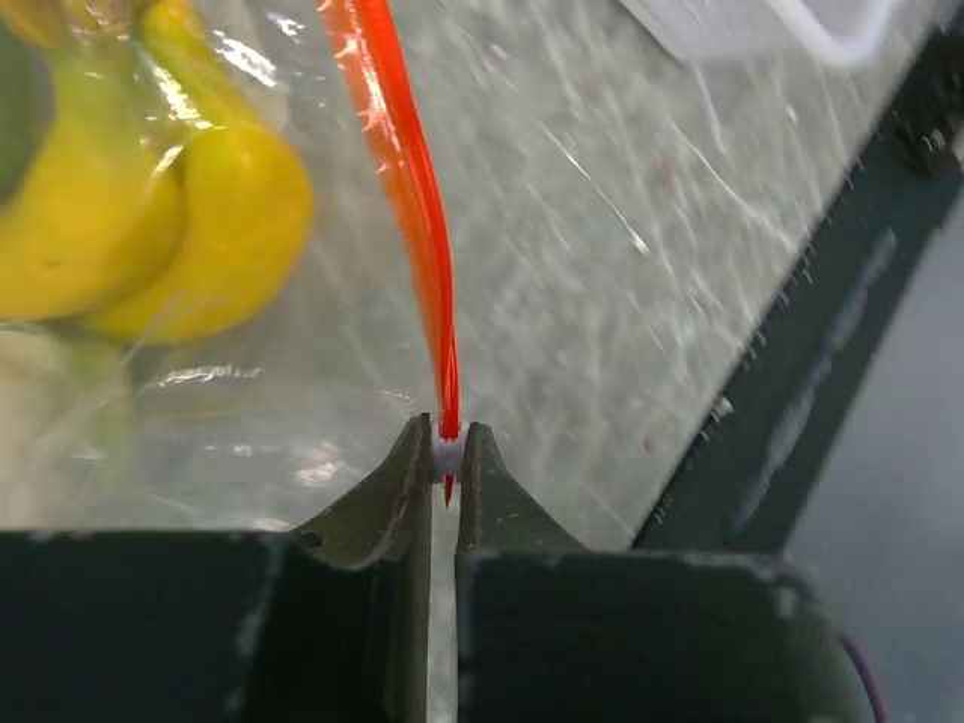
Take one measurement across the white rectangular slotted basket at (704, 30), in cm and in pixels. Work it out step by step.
Physical span ≈ 12.3 cm
Edges: (652, 33), (884, 33)
Span in the image = 884 - 652 = 232 px
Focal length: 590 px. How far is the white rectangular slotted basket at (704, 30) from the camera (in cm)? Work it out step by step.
Depth = focal length · physical span / span in the image = 590 · 12.3 / 232 = 31.3 cm
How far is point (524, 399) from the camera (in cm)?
33.3
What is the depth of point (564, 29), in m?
0.34
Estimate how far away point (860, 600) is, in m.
0.48
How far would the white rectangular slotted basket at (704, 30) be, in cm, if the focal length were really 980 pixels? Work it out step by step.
Depth = focal length · physical span / span in the image = 980 · 12.3 / 232 = 52.0 cm
